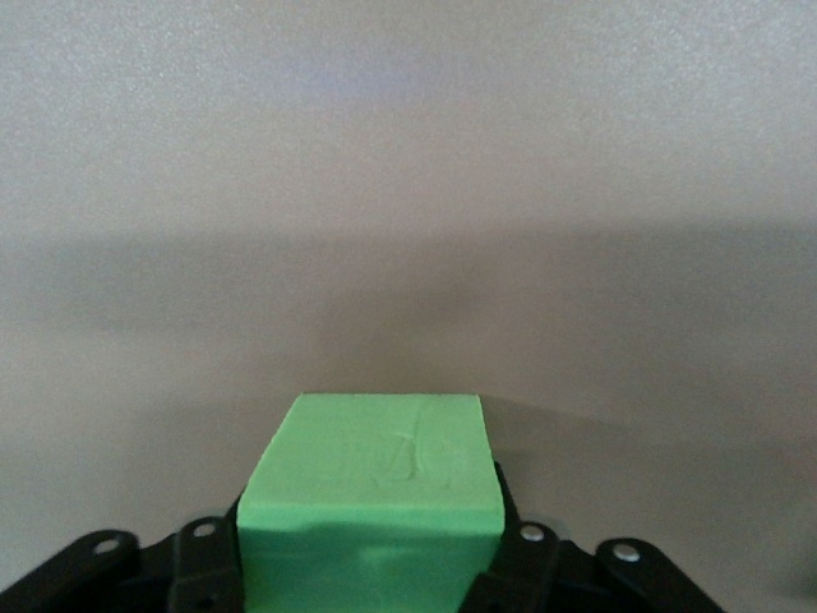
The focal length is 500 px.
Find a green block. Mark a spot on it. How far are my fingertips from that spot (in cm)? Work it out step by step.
Where the fingertips would meet: at (381, 499), depth ≈ 16.4 cm
Green block: at (373, 514), depth ≈ 10.1 cm
Ahead = object depth − fingertip depth = 10.1 − 16.4 = -6.3 cm
Right of the fingertips ≈ 0.2 cm
Down from the fingertips ≈ -2.1 cm
Distance = √(ahead² + right² + down²) = √((-6.3)² + 0.2² + (-2.1)²) = 6.6 cm
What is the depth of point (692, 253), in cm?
14.6
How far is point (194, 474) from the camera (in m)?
0.176
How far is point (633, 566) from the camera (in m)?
0.100
